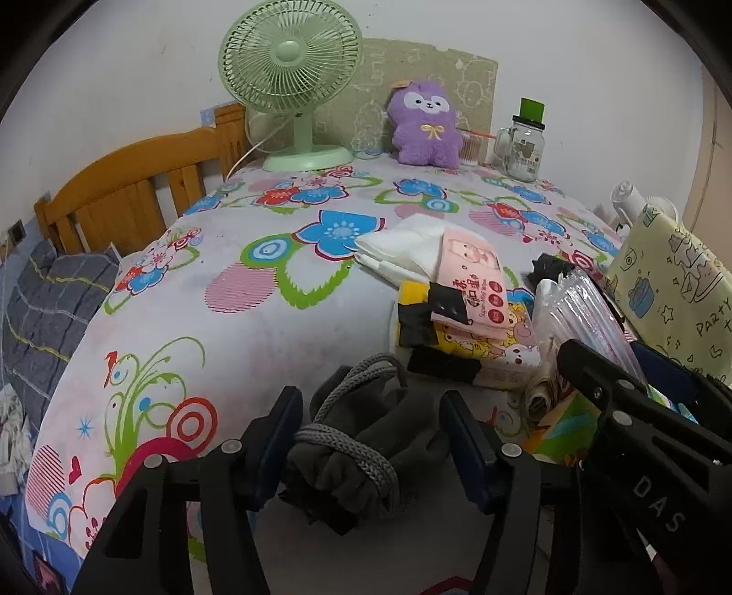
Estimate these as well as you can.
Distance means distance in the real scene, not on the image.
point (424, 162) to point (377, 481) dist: 0.52 m
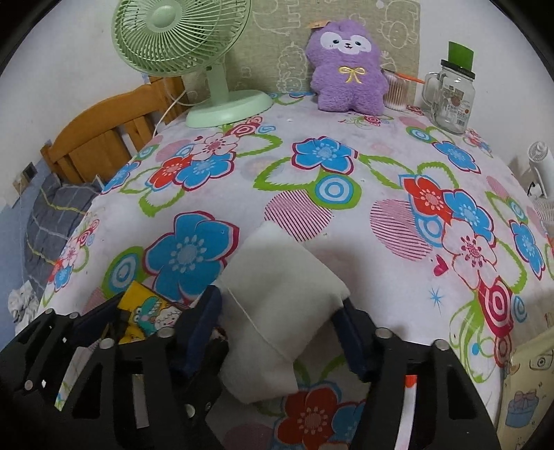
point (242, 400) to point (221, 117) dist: 0.37 m
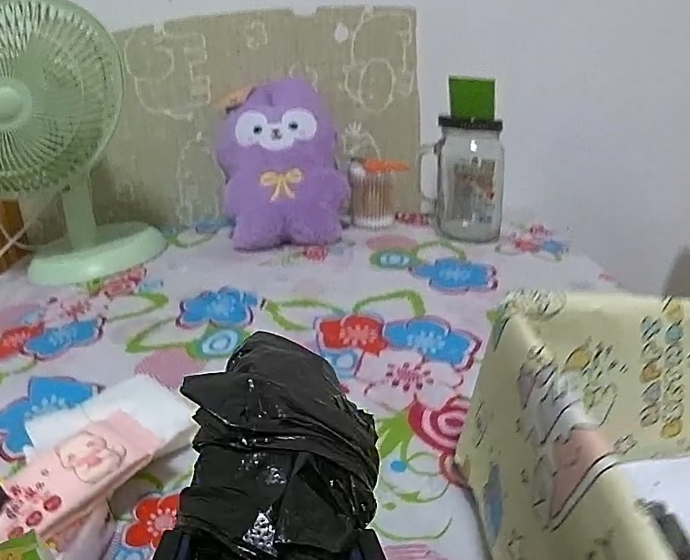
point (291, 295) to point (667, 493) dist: 0.33 m
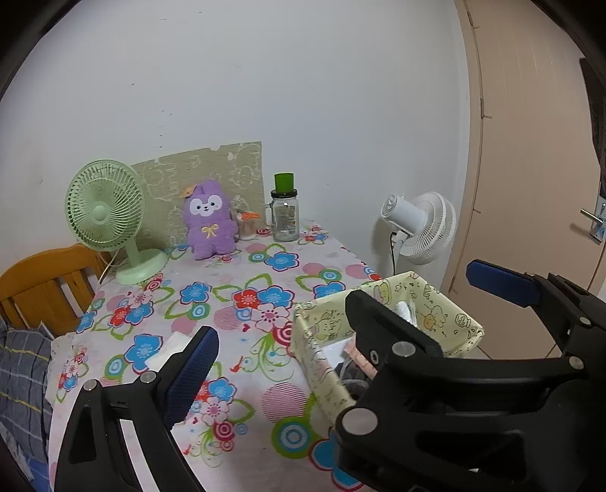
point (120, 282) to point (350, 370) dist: 0.60 m
